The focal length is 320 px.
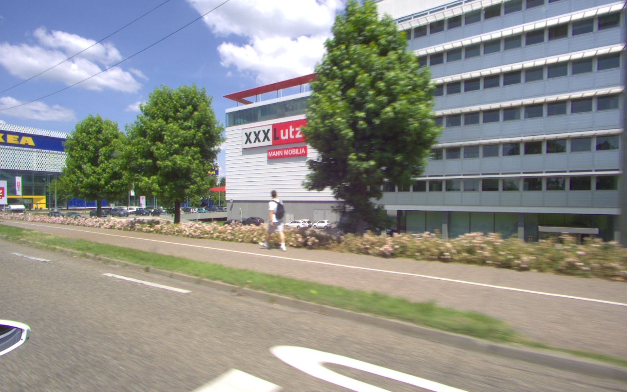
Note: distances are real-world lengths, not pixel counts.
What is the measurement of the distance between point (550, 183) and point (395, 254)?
3001 centimetres

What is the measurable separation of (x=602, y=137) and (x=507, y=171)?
7.83 metres

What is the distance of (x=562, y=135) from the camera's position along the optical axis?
28697 mm

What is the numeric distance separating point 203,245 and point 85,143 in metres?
19.4

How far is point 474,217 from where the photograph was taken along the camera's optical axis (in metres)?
35.6

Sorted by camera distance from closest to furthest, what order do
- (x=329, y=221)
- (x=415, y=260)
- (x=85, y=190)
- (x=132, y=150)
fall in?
(x=415, y=260) → (x=132, y=150) → (x=85, y=190) → (x=329, y=221)

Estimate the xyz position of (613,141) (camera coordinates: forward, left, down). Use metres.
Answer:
(28.50, -26.65, -5.12)

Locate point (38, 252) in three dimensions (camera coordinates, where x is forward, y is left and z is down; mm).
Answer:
(10354, 8911, 1549)

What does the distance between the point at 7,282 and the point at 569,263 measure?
10815mm

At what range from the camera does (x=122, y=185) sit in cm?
2517

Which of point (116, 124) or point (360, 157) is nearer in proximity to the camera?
point (360, 157)

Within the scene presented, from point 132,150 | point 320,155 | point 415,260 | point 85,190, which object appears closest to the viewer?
point 415,260

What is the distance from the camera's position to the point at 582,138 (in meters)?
29.0

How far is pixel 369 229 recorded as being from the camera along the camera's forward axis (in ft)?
35.1

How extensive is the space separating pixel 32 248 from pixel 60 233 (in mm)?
5203

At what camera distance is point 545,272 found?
21.0 ft

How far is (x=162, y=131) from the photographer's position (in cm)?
1578

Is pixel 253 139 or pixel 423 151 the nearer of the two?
pixel 423 151

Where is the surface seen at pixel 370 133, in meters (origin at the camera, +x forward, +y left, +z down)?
(8.73, -1.55, -1.79)

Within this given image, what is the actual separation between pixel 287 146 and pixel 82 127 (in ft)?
151

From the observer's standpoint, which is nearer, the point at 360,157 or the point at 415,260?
the point at 415,260

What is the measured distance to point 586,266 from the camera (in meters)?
6.06

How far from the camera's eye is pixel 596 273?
19.7 feet
